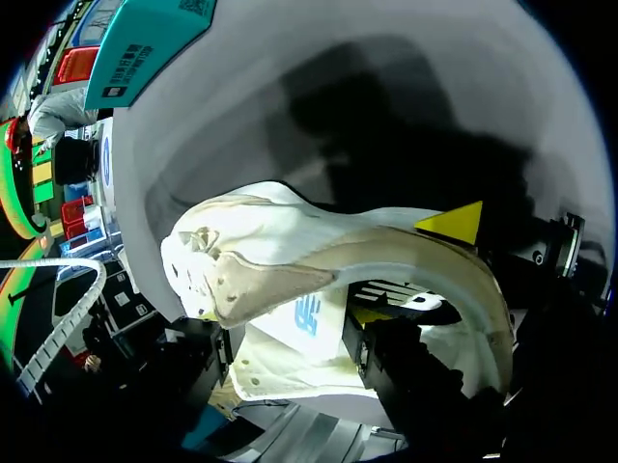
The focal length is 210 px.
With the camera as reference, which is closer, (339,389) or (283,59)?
(339,389)

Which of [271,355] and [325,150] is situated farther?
[325,150]

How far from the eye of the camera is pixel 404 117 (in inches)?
4.28

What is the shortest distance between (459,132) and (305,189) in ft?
0.409

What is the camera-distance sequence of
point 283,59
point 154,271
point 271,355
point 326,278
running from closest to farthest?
point 326,278 < point 271,355 < point 283,59 < point 154,271

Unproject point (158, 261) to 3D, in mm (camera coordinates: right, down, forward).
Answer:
(-310, 68, 361)

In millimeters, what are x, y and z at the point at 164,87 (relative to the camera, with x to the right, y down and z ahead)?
(-227, -237, 215)

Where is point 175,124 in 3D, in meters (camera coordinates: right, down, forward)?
(-0.178, -0.149, 0.219)

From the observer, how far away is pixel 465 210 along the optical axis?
7.0 centimetres

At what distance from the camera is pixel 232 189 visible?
19.6cm

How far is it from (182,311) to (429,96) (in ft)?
1.718

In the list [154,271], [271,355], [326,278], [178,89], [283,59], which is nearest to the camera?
[326,278]

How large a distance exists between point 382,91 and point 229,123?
14.5cm

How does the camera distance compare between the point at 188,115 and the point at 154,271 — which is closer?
the point at 188,115

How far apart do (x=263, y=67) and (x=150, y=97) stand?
294 mm

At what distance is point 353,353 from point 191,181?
0.249 m

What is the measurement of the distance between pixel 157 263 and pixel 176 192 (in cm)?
22.2

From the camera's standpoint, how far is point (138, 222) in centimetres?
37.9

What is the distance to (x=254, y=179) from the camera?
0.179 m

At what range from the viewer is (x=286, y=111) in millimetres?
146

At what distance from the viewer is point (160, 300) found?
17.55 inches

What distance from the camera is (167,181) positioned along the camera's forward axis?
0.258 m

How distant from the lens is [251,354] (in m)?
0.103
